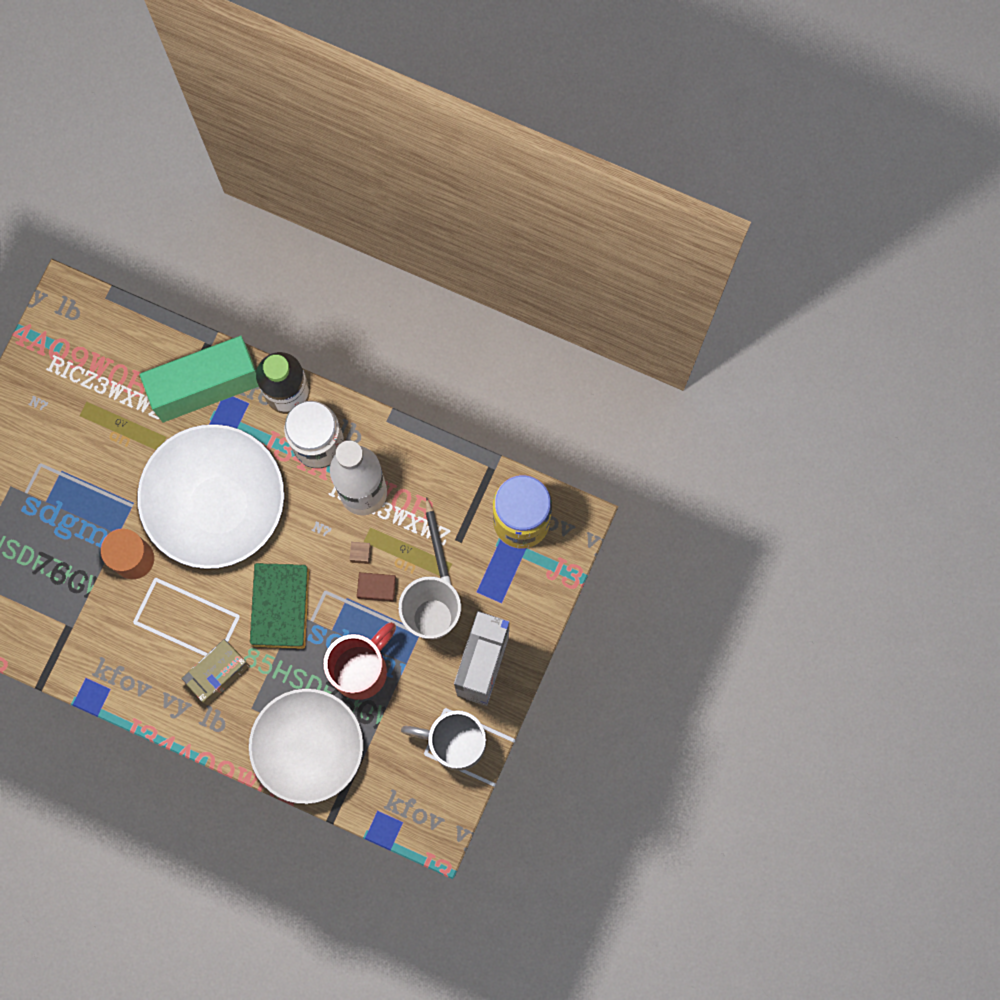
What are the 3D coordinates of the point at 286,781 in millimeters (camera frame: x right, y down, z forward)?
(-259, 342, 2294)

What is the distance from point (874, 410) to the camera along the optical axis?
3024 mm

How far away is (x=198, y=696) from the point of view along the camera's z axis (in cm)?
228.4

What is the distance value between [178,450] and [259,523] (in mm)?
135

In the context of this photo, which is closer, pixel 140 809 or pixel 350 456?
pixel 350 456

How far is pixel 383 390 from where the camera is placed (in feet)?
9.939

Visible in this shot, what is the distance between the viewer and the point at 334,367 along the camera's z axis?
119.54 inches

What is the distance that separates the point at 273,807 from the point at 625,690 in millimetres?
573

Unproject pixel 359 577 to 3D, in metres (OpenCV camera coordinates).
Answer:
(-0.174, 0.096, 2.331)

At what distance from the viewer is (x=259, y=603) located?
2.318 m

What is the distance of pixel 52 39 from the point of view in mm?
3140

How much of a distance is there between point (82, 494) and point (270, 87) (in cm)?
59.7

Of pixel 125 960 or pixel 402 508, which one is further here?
pixel 125 960

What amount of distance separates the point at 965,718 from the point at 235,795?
113.7cm

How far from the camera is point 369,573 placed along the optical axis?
7.653 feet

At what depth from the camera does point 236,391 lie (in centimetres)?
238.1

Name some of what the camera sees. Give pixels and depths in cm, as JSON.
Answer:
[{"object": "bowl", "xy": [305, 746], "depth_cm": 231.2}]

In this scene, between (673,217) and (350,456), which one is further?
(673,217)
